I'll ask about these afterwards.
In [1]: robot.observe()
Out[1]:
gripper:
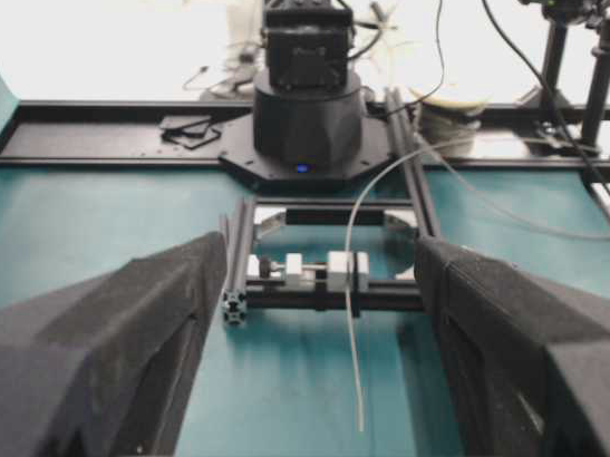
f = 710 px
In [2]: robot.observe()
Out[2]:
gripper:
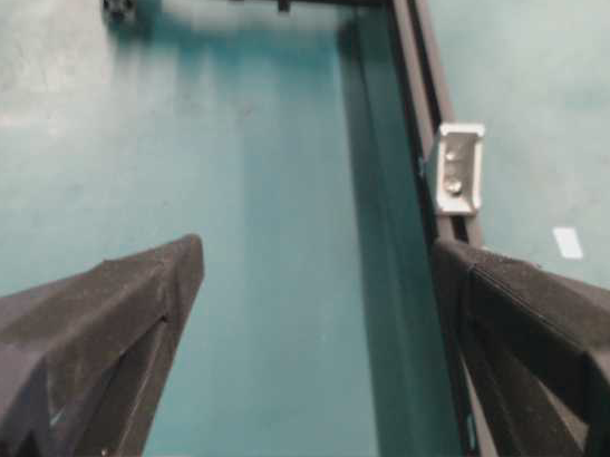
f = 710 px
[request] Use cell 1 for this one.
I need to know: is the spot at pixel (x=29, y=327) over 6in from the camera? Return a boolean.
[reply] false
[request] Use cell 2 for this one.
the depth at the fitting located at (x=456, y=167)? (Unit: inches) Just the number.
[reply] 12.4
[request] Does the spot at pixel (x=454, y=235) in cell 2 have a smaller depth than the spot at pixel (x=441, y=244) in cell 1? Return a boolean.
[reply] false
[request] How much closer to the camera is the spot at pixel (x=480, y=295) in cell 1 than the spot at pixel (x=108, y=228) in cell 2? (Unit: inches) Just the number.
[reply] 8.1
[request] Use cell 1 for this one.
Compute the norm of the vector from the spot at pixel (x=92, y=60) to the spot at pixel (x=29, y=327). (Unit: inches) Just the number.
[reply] 42.3
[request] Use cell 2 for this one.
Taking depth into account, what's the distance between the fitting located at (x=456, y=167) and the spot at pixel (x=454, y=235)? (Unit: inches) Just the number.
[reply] 1.2
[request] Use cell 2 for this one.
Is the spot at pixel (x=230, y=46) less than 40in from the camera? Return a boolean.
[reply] true
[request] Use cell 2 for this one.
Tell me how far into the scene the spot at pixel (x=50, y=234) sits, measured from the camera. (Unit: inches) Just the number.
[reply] 12.5
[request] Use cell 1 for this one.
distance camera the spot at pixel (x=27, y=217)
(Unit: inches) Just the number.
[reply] 27.8
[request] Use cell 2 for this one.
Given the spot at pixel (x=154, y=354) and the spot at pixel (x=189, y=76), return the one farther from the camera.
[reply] spot at pixel (x=189, y=76)
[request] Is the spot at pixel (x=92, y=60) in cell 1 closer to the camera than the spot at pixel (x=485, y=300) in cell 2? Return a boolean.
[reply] false
